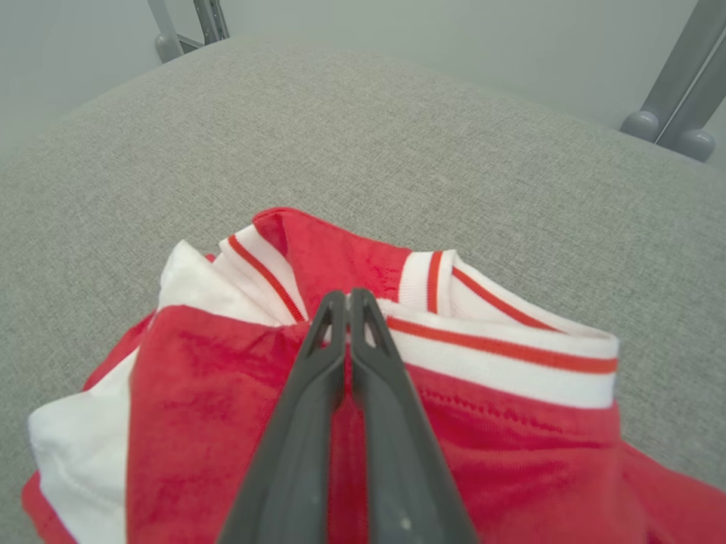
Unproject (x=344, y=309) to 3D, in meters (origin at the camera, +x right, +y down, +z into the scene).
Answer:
(-0.005, 0.010, 0.095)

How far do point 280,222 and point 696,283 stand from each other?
184 mm

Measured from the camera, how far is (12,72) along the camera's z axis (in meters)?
0.544

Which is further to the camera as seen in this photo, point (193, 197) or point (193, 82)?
point (193, 82)

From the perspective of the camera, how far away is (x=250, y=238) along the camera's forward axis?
14.0 cm

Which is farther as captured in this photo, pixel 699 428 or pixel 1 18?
pixel 1 18

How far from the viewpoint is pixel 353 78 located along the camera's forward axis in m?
0.307

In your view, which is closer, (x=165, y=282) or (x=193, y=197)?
(x=165, y=282)

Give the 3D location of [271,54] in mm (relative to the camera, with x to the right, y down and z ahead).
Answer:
(-87, -208, 347)

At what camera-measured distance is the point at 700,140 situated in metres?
0.462

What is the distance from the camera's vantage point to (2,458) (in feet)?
0.467

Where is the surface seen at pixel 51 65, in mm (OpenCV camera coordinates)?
(-537, -358, 582)

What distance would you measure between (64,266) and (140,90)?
216mm

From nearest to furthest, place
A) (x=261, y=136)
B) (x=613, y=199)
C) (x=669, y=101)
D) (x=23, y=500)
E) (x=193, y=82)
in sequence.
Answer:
(x=23, y=500) < (x=613, y=199) < (x=261, y=136) < (x=193, y=82) < (x=669, y=101)

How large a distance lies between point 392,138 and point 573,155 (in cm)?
11.0

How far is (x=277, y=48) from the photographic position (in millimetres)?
357

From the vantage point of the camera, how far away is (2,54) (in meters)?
0.522

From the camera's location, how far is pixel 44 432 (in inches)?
4.30

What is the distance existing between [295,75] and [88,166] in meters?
0.178

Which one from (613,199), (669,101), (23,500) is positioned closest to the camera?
(23,500)

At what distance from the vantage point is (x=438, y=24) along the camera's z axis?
0.587 meters

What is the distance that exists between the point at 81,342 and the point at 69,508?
85mm
